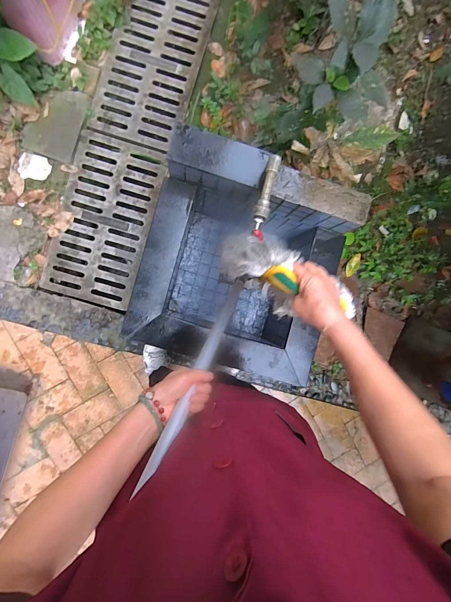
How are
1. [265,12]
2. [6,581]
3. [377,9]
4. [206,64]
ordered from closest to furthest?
[6,581], [377,9], [265,12], [206,64]

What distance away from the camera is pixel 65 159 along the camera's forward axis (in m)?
1.23

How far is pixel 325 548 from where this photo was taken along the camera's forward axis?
0.697 feet

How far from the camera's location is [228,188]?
918mm

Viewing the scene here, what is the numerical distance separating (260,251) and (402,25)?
1.57 m

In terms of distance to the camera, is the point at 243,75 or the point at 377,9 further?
the point at 243,75

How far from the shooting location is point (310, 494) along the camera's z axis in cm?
26.0

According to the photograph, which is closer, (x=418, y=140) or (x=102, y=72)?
(x=102, y=72)

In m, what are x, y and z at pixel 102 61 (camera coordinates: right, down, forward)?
(-0.499, -0.971, 1.230)

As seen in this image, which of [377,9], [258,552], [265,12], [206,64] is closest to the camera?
[258,552]

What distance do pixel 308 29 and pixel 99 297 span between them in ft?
4.56

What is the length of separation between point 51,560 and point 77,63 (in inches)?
61.48

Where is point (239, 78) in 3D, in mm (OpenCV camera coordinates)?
(58, -916, 1255)

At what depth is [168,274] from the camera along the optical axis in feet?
3.25

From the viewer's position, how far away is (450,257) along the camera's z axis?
4.555 feet

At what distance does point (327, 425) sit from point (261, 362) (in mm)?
645

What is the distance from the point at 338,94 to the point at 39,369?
1.40 m

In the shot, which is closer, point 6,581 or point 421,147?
point 6,581

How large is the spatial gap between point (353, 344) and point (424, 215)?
0.84 metres

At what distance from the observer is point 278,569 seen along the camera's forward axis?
18.8cm

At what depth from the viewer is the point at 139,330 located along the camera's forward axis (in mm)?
959

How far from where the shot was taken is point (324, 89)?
79.2 cm

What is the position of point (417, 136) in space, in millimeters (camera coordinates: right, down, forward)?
(852, -733, 1358)
